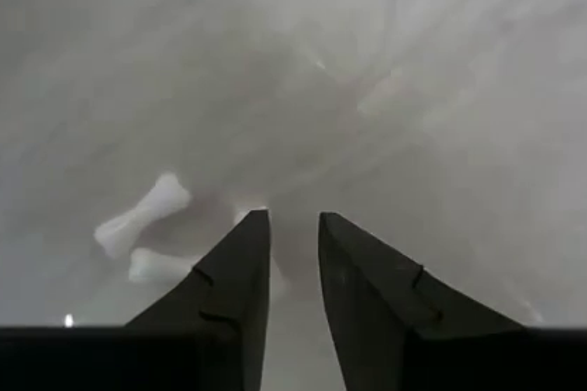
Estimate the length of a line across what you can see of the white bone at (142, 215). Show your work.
Actual size ≈ 2.5 cm
Edge pixels: (103, 247), (180, 185)
Size in pixels = √((180 - 103)² + (247 - 185)²) = 99 px
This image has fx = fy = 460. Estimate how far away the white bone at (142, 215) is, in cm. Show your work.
Depth = focal length · actual size / size in pixels = 460 · 2.5 / 99 = 11.6 cm
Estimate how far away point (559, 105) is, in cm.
11.7
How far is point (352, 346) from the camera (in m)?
0.080
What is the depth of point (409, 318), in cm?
6.0
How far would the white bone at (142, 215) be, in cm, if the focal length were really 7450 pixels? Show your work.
Depth = focal length · actual size / size in pixels = 7450 · 2.5 / 99 = 188.1 cm
